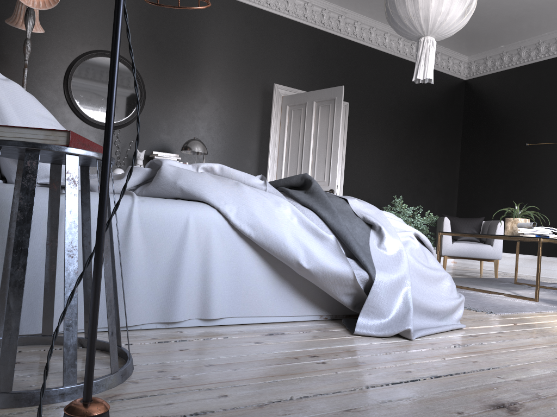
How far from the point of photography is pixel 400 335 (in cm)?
237

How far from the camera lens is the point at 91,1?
18.3 ft

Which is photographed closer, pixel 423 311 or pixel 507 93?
pixel 423 311

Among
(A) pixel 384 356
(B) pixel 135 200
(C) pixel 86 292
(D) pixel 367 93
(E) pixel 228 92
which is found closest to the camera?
(C) pixel 86 292

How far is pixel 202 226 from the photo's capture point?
7.29 feet

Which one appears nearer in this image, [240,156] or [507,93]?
[240,156]

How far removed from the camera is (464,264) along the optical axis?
8830 millimetres

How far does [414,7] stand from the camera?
3.99 metres

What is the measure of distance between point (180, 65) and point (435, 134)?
4.86m

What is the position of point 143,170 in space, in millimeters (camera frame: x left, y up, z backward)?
(695, 245, -2491)

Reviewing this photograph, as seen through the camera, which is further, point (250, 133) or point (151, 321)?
point (250, 133)

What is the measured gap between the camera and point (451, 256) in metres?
6.70

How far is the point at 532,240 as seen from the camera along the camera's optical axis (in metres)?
4.22

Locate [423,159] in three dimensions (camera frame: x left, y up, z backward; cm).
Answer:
(-258, 105, -858)

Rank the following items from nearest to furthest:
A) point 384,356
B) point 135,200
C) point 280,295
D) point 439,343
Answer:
point 384,356 < point 135,200 < point 439,343 < point 280,295

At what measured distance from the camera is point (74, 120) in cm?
550

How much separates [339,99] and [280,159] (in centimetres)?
122

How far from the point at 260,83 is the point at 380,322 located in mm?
5104

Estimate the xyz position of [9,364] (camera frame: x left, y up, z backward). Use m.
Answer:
(0.67, -0.36, -1.20)

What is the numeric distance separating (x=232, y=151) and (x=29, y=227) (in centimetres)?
539

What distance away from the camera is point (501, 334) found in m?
2.59

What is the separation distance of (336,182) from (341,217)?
3.70 m

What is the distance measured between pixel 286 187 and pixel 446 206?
22.1 ft
